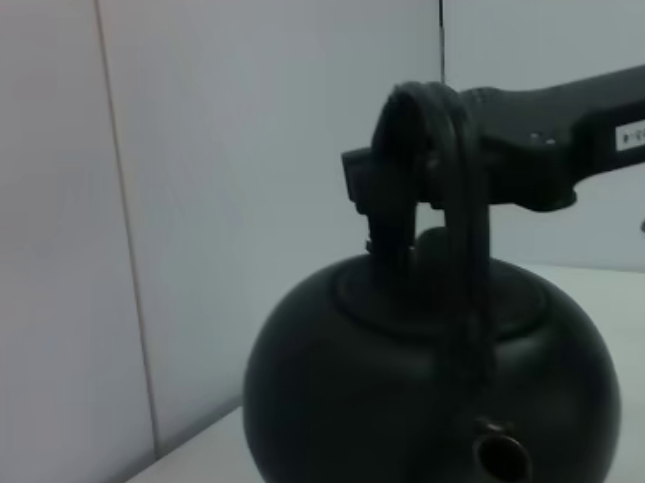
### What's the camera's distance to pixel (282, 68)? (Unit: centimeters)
Around 69.6 cm

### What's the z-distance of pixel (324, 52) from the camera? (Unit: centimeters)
Around 73.9 cm

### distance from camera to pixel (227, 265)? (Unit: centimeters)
Around 66.1 cm

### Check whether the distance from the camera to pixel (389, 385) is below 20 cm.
No

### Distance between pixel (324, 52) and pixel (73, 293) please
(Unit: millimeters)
Around 277 mm

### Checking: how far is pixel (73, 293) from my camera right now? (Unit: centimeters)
Around 55.0 cm

